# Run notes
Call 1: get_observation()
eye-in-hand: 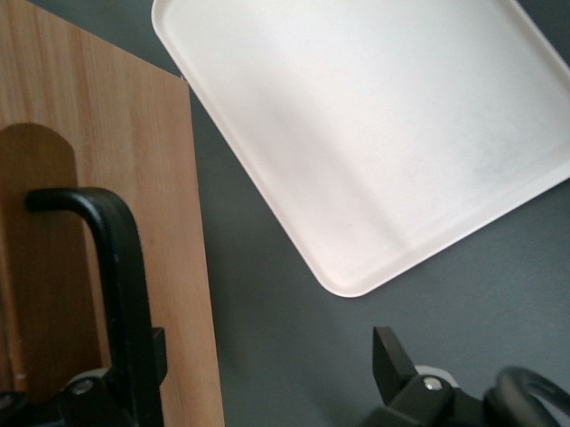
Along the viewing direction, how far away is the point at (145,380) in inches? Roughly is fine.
4 in or so.

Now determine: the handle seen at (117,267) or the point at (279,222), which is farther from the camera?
That's the point at (279,222).

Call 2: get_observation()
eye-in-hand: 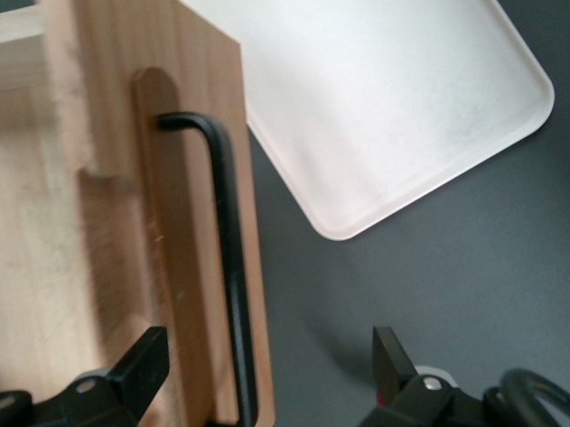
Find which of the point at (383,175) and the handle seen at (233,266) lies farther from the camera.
The point at (383,175).

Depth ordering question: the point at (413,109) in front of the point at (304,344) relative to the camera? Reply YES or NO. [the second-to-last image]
YES

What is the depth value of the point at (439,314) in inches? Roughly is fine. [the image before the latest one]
Depth: 13 in.

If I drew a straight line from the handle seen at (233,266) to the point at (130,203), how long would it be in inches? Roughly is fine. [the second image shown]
Around 2 in.

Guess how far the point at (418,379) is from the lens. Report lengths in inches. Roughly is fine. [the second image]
It's about 4 in away.

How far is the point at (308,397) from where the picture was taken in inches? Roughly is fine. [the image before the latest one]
Around 15 in.

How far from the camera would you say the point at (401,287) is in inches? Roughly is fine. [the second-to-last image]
The depth is 13 in.

